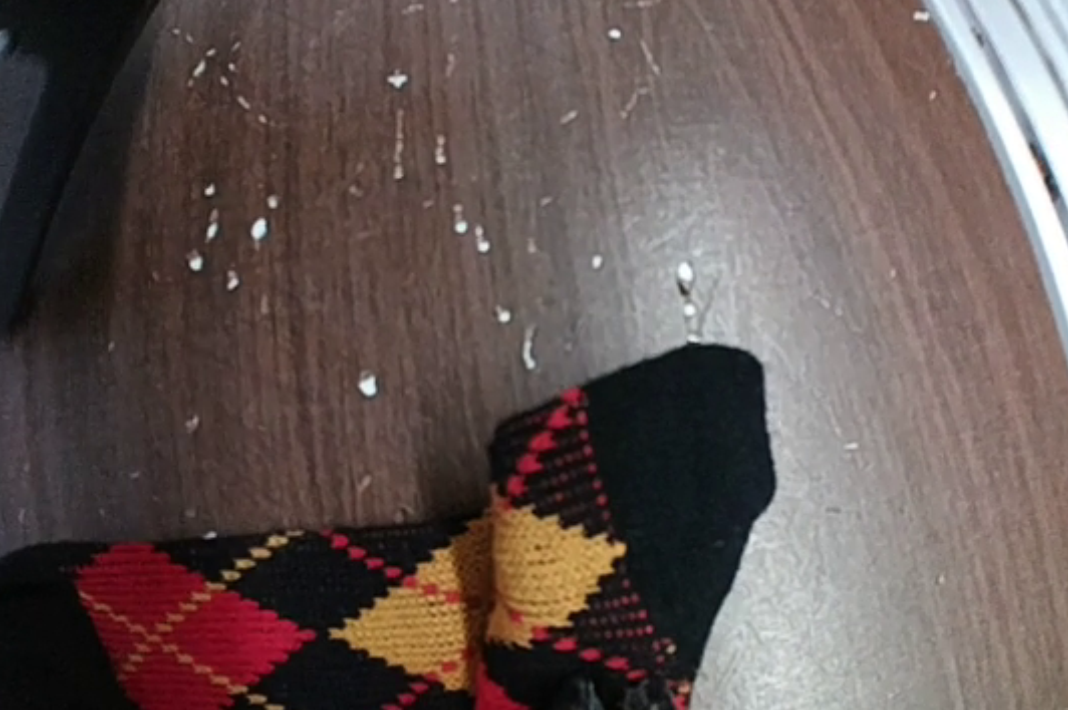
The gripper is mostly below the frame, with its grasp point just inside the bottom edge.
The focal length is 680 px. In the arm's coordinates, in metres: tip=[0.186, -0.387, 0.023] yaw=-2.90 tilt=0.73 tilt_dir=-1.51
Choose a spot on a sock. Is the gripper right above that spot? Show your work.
Sock: pixel (631, 488)
Spot straight below the gripper: (596, 684)
Offset right in the picture ≈ 0.001 m
Offset up in the picture ≈ 0.033 m
Picture right, in the arm's axes = (cos(yaw), sin(yaw)) = (cos(-2.90), sin(-2.90)) = (-0.971, -0.239)
Picture up, in the arm's axes = (-sin(yaw), cos(yaw)) = (0.239, -0.971)
Move = offset right × picture right + offset up × picture up = 0.001 × (-0.971, -0.239) + 0.033 × (0.239, -0.971) = (0.007, -0.032) m
New position = tip + move = (0.186, -0.387) + (0.007, -0.032) = (0.193, -0.419) m
Distance to move = √(0.007² + (-0.032)²) = 0.033 m
Lined up (within 0.02 m)? 0.033 ≥ 0.02, so no
